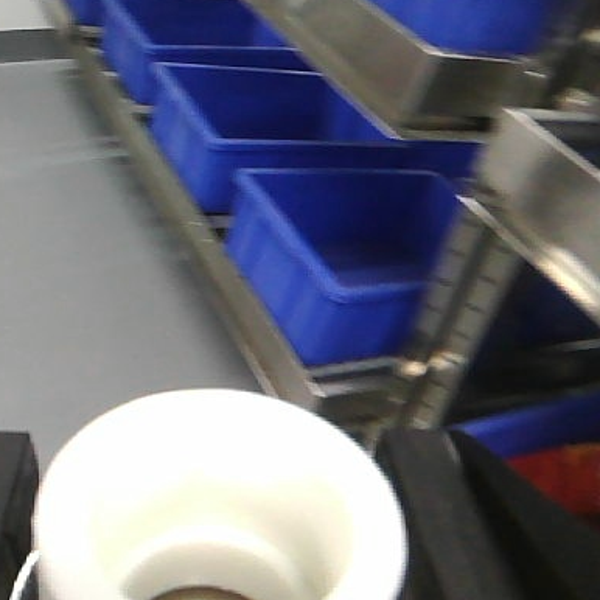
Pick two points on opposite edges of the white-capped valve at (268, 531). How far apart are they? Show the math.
Physical span ≈ 4.6 cm
Edges: (33, 531), (404, 531)
Apparent span = 404 - 33 = 371 px
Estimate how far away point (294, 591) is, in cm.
11.2
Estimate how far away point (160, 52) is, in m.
1.698
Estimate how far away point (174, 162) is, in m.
1.589
